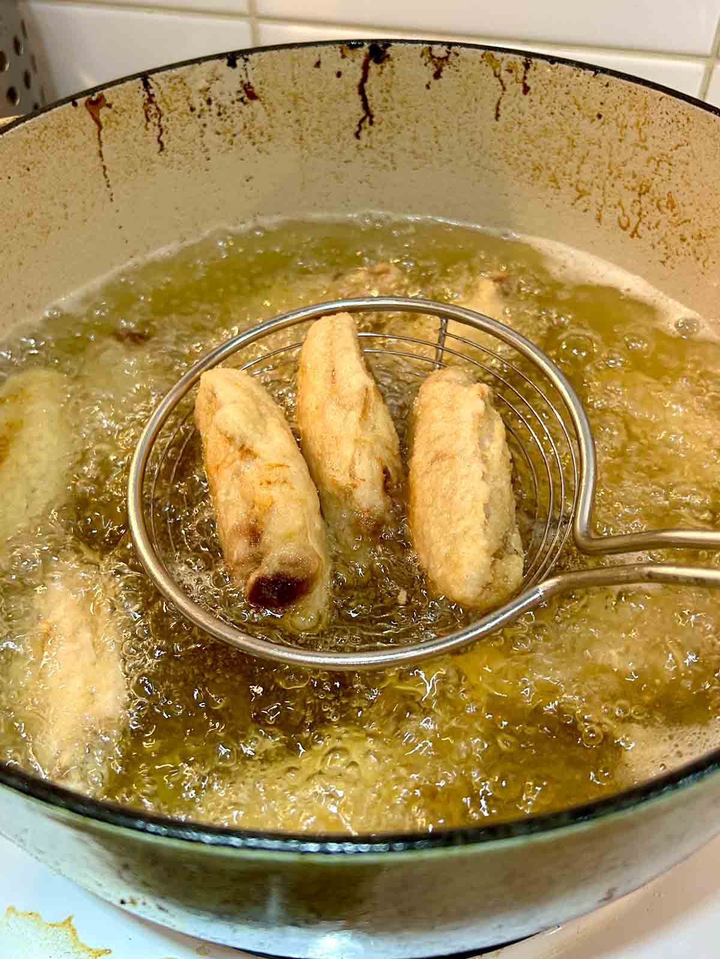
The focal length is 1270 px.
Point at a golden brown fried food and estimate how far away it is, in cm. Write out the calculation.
Pixel: (262, 496)
Edge pixels: (220, 369), (305, 626)
Apparent span = sqrt((305 - 220)**2 + (626 - 369)**2) = 271 px
Real span ~ 7.8 cm
Distance from the camera = focal length * real span / apparent span = 1270 * 7.8 / 271 = 36.6 cm
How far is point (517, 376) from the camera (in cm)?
43.6
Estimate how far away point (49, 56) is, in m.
0.525
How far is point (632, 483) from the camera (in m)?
0.404
